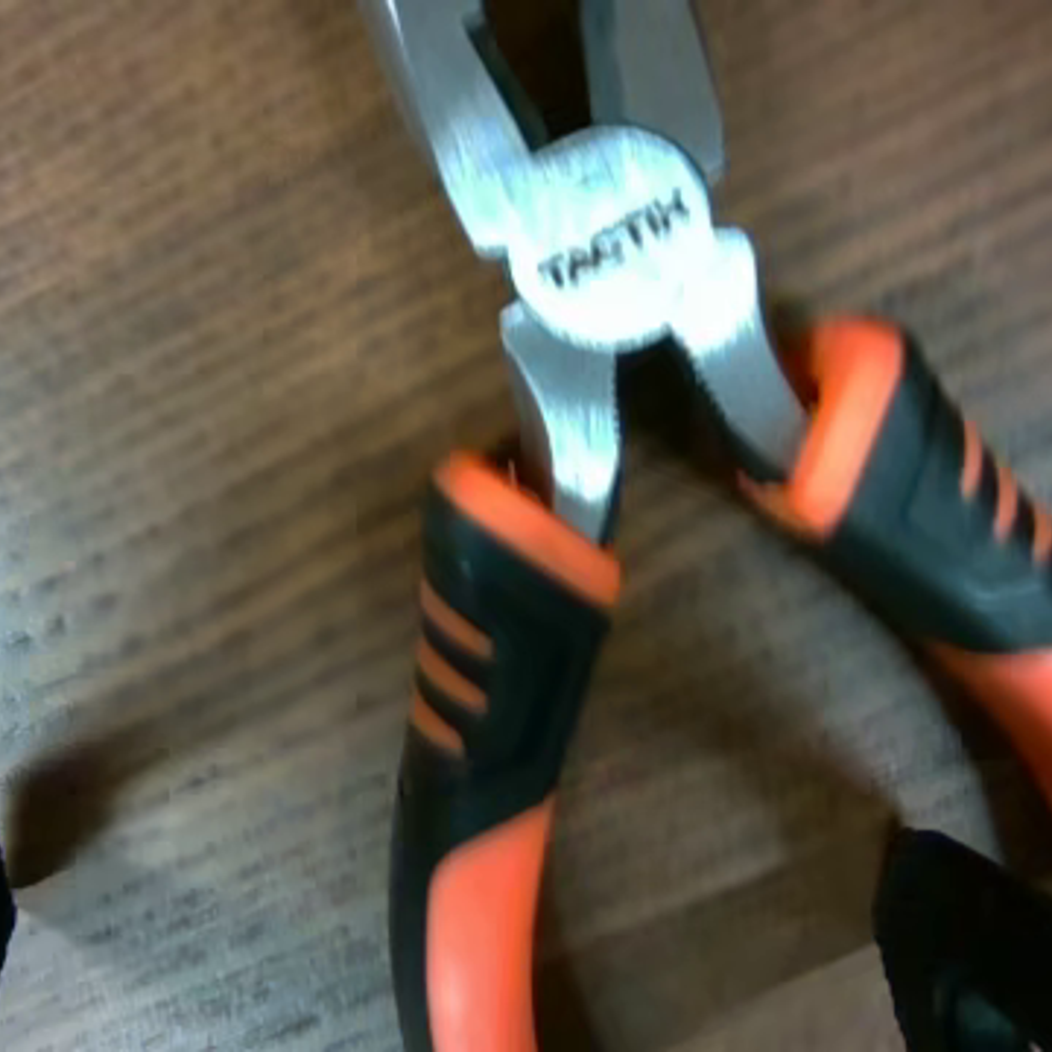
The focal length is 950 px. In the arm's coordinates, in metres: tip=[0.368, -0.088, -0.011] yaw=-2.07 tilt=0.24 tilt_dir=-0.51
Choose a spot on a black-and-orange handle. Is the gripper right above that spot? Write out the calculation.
Black-and-orange handle: pixel (913, 515)
Spot straight below the gripper: (439, 870)
Offset right in the image ≈ 0.037 m
Offset up in the image ≈ 0.038 m
Image right, in the arm's axes = (cos(yaw), sin(yaw)) = (cos(-2.07), sin(-2.07)) = (-0.479, -0.878)
Image up, in the arm's axes = (-sin(yaw), cos(yaw)) = (0.878, -0.479)
Move = offset right × image right + offset up × image up = 0.037 × (-0.479, -0.878) + 0.038 × (0.878, -0.479) = (0.016, -0.051) m
New position = tip + move = (0.368, -0.088) + (0.016, -0.051) = (0.384, -0.139) m
Distance to move = √(0.016² + (-0.051)²) = 0.053 m
Lined up (within 0.02 m)? 0.053 ≥ 0.02, so no
